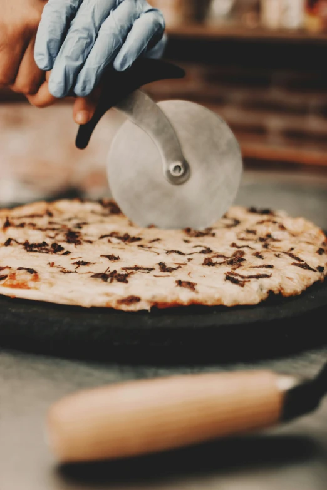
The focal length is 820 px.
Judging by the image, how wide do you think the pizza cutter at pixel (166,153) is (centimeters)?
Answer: about 10.0 cm
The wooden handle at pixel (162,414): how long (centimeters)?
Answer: about 11.5 cm
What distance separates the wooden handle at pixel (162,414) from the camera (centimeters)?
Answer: about 39.5 cm
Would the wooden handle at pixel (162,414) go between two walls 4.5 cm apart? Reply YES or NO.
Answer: YES
